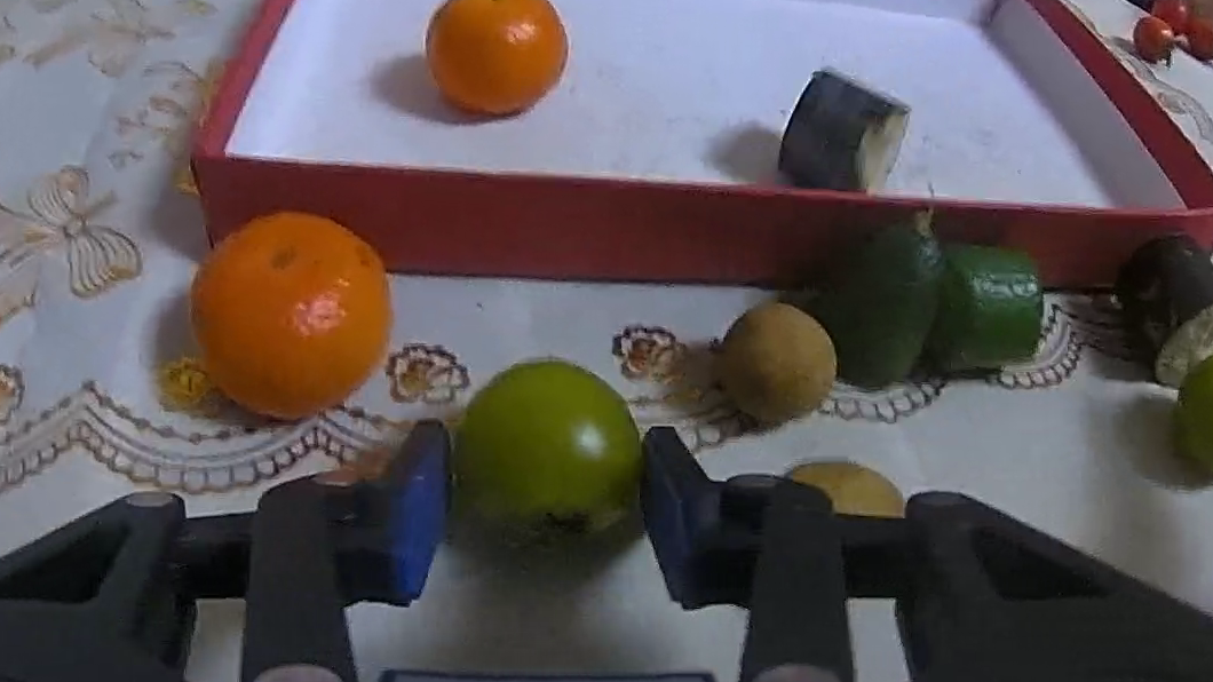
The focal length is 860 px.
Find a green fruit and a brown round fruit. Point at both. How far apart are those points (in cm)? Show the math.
Green fruit: at (548, 468), depth ~ 14.2 cm
Brown round fruit: at (775, 365), depth ~ 17.4 cm
Gap across the image ~ 4.9 cm
Depth gap = 17.4 - 14.2 = 3.2 cm
Distance = sqrt(gap across the image**2 + depth gap**2) = sqrt(4.9**2 + 3.2**2) = 5.9 cm
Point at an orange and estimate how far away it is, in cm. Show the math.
Position in the image: (497, 48)
Edge pixels: (425, 50), (568, 50)
Span in pixels = 568 - 425 = 143 px
Actual span ~ 4.3 cm
Depth = focal length * actual span / span in pixels = 860 * 4.3 / 143 = 25.9 cm
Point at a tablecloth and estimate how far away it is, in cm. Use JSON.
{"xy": [37, 153], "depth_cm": 23.4}
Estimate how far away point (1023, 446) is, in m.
0.184
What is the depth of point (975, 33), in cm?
36.0
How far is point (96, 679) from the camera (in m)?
0.057
